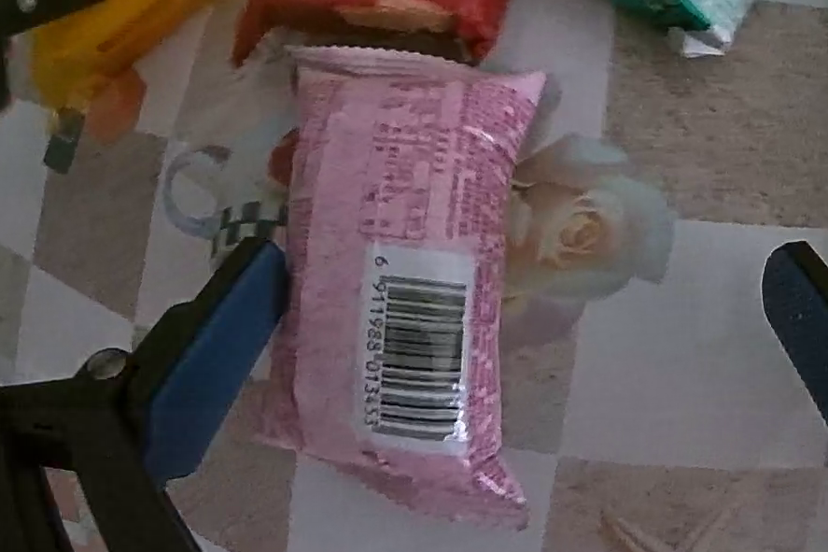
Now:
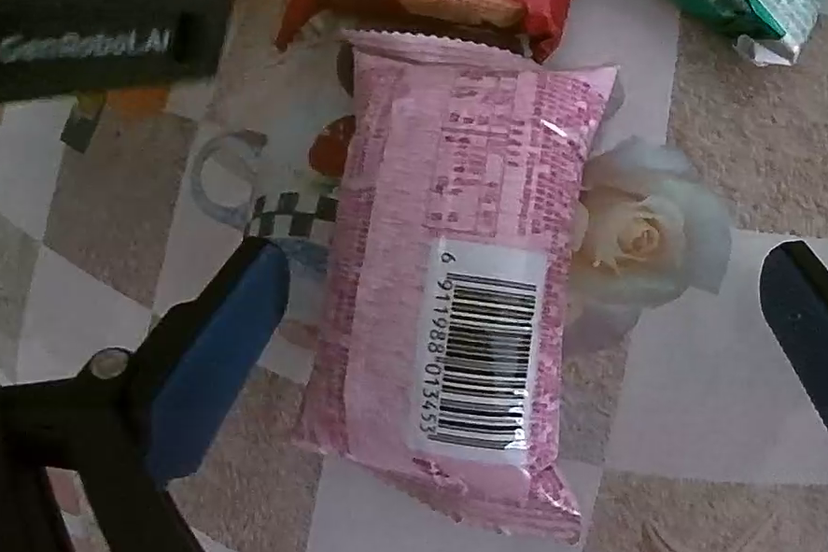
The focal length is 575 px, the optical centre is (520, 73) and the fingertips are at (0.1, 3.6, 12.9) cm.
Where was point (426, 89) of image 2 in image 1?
[359, 101]
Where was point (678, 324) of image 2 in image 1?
[624, 314]
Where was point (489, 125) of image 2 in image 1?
[417, 134]
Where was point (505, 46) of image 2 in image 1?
[440, 52]
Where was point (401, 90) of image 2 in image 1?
[337, 103]
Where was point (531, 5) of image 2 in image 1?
[462, 11]
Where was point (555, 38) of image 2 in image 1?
[490, 41]
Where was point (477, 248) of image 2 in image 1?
[408, 252]
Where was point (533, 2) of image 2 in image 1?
[464, 8]
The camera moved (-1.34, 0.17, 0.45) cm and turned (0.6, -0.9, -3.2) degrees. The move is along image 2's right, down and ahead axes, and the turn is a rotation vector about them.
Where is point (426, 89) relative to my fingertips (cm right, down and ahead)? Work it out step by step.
Same point in image 1: (359, 101)
Lens distortion: small
With the camera's turn undone = (359, 101) rotated by (-0.6, 0.9, 3.2) degrees = (367, 98)
Disparity in x = 367 − 426 = -59 px
Pixels from centre = 367 − 520 = -153 px
Depth = (focal length × move right − pixels from centre × move ahead) ÷ disparity = (575 × (-1.34) − (-153) × 0.45) ÷ (-59) = (-770.5 − (-68.85)) ÷ (-59) = -701.65 ÷ (-59) = 11.9 cm
Right of the camera = (x − centre x) × depth ÷ focal length = (426 − 520) × 11.9 ÷ 575 = -1.9 cm
Down from the camera = (y − centre y) × depth ÷ focal length = (89 − 73) × 11.9 ÷ 575 = 0.3 cm
From the fingertips = (right, down, depth) − fingertips = (-1.9, 0.3, 11.9) − (0.1, 3.6, 12.9) = (-2.0, -3.3, -1.0) cm
Would closing now pinch that exact spot? no
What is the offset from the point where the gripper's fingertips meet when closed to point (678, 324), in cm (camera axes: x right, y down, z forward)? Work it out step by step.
Same point in image 1: (624, 314)
Lens distortion: too large to triangulate
Depth by eye ≈ 11.9 cm
Right of the camera ≈ 3.6 cm
Down from the camera ≈ 5.7 cm
From the fingertips = (right, down, depth) − fingertips = (3.6, 5.7, 11.9) − (0.1, 3.6, 12.9) = (3.5, 2.1, -1.0) cm
Would closing now pinch that exact spot? maybe
